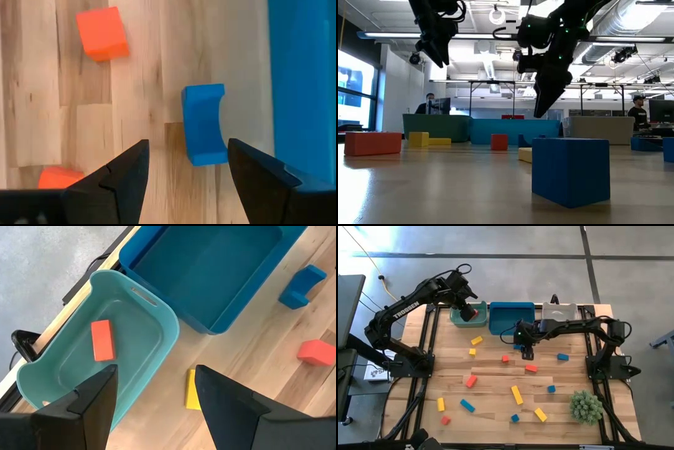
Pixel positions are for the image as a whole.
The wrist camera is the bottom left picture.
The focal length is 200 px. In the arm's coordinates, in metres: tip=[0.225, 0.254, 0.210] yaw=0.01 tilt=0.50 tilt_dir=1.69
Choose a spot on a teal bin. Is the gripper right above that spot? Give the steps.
Teal bin: pixel (127, 332)
Where the gripper would land: (157, 371)
Offset right in the picture ≈ -0.047 m
Offset up in the picture ≈ 0.063 m
Picture right, in the arm's axes = (cos(yaw), sin(yaw)) = (cos(0.01), sin(0.01)) = (1.000, 0.010)
Picture up, in the arm's axes = (-sin(yaw), cos(yaw)) = (-0.010, 1.000)
Move = offset right × picture right + offset up × picture up = -0.047 × (1.000, 0.010) + 0.063 × (-0.010, 1.000) = (-0.048, 0.063) m
Goal = tip + move = (0.225, 0.254) + (-0.048, 0.063) = (0.177, 0.317) m
Length of the move = √((-0.048)² + 0.063²) = 0.079 m
Lined up (within 0.02 m)? 0.079 ≥ 0.02, so no
